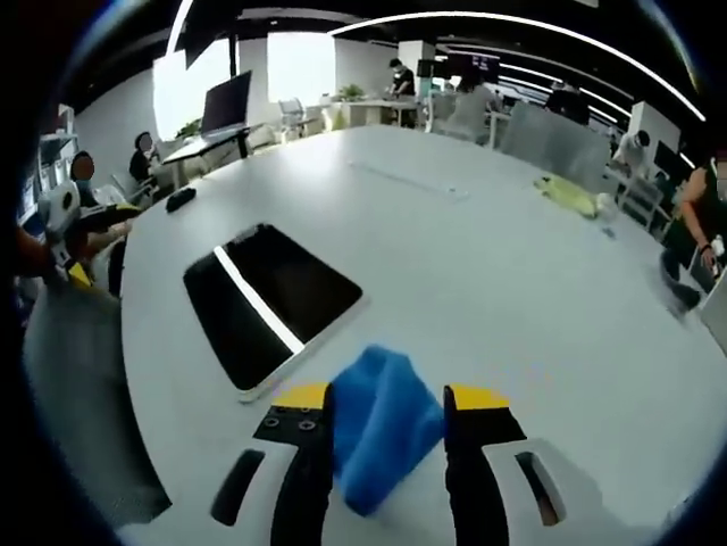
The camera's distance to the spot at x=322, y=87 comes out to 4.003 meters.
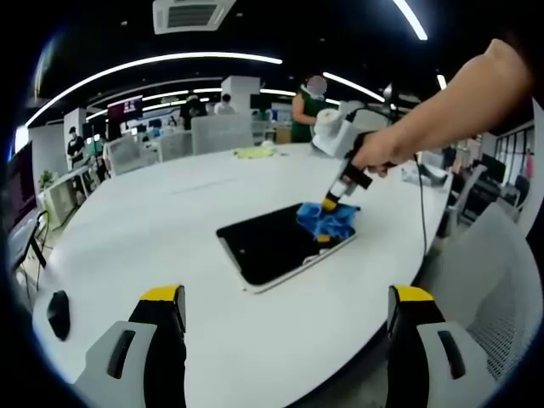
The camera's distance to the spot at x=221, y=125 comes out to 1.152 meters.
